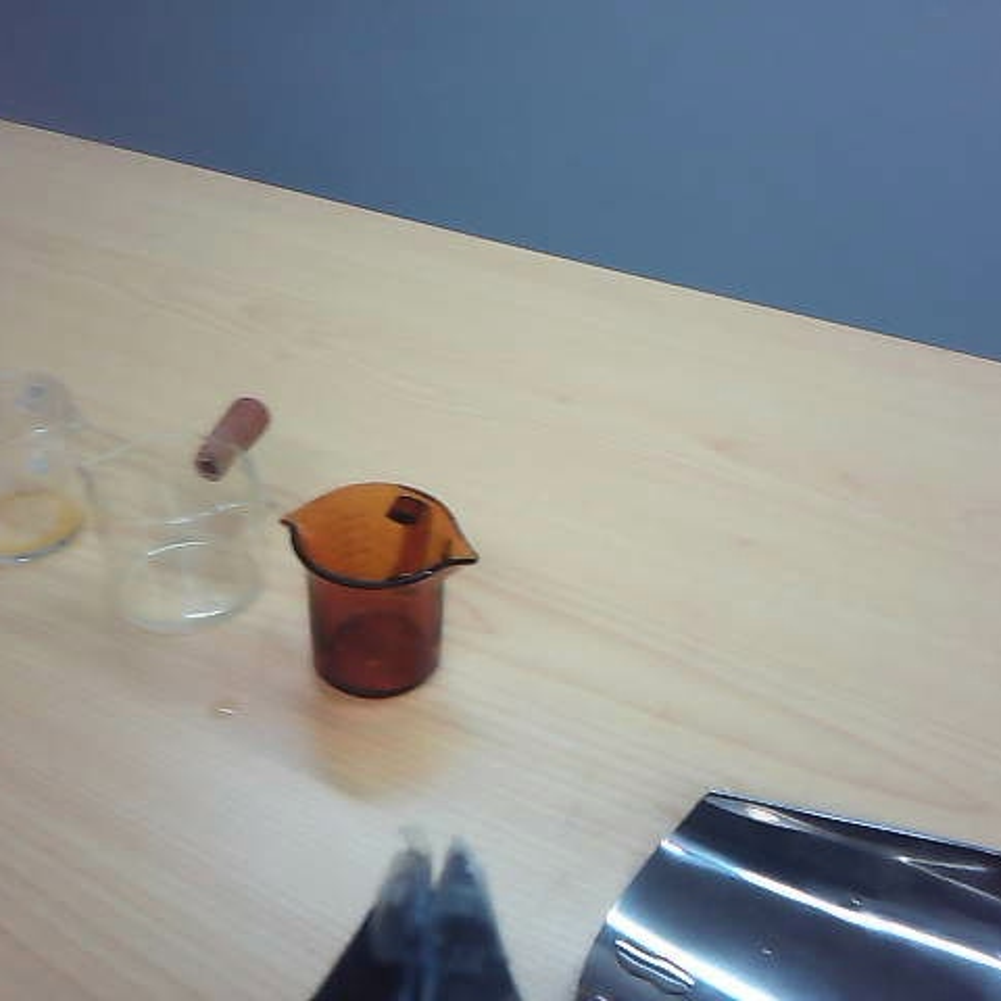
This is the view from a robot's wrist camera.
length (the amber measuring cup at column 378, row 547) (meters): 0.078
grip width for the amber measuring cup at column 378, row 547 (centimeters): 5.0
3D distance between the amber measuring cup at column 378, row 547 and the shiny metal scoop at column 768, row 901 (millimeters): 180
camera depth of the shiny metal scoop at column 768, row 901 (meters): 0.287
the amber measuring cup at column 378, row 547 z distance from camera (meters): 0.360
